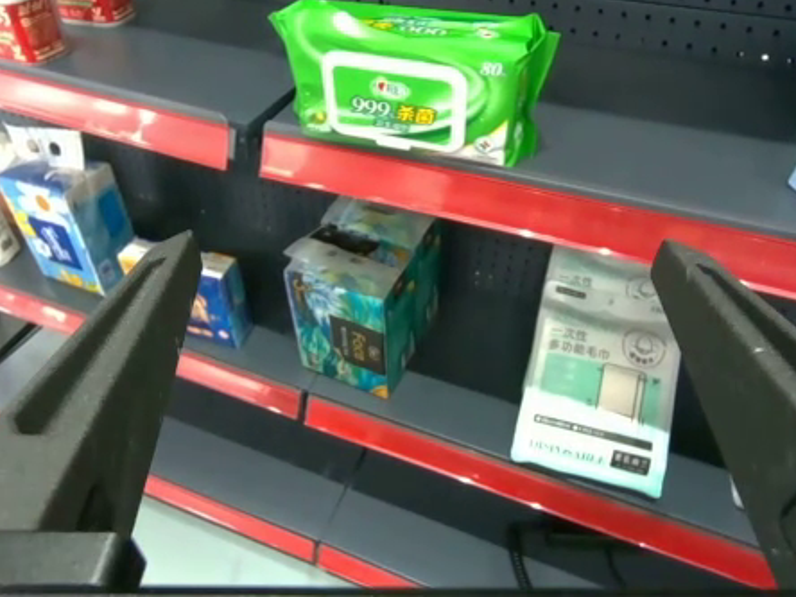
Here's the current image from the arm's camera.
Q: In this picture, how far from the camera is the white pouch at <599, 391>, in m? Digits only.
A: 0.694
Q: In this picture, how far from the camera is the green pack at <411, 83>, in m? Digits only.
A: 0.434
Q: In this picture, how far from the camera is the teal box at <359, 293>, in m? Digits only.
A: 0.672
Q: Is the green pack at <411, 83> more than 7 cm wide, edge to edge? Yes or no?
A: Yes
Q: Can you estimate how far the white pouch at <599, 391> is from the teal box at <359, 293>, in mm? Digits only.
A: 309
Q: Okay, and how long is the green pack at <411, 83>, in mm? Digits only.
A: 198
